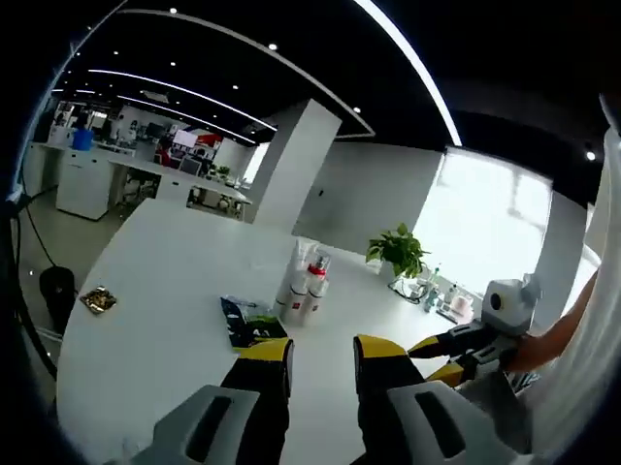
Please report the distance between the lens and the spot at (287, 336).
0.363 meters

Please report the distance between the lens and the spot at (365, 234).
2.948 meters

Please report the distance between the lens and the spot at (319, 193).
3.672 meters

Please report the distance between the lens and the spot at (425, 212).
2.452 meters

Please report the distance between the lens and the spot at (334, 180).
3.521 meters

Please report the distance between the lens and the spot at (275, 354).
0.088 meters

